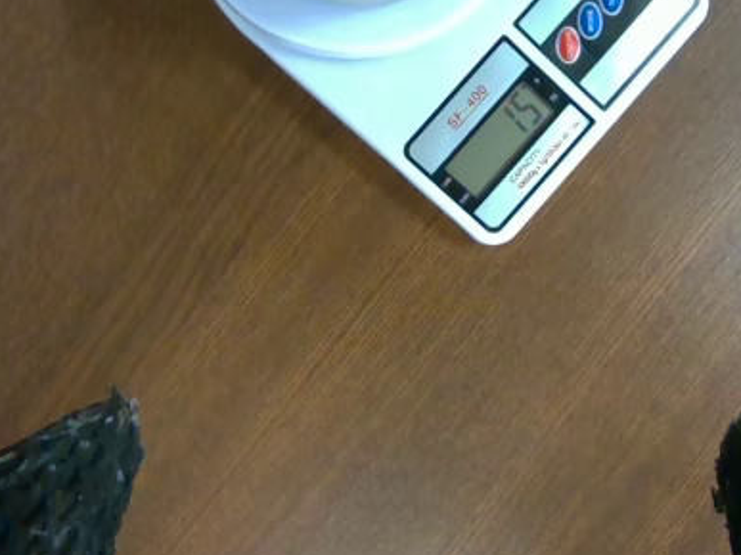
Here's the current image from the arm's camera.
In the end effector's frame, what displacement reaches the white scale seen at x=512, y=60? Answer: The fingertips need to go 0.032 meters to the right, 0.017 meters up and 0.204 meters forward.
